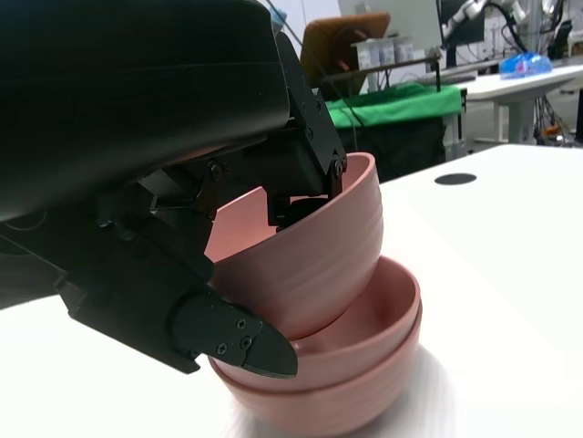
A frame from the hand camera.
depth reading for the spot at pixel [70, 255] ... 7.5 centimetres
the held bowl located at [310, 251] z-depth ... 13.3 centimetres
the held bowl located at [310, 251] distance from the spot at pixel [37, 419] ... 25.4 centimetres
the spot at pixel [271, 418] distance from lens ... 17.6 centimetres
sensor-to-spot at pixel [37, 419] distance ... 25.0 centimetres
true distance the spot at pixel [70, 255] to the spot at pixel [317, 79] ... 115.6 centimetres
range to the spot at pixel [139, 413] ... 23.8 centimetres
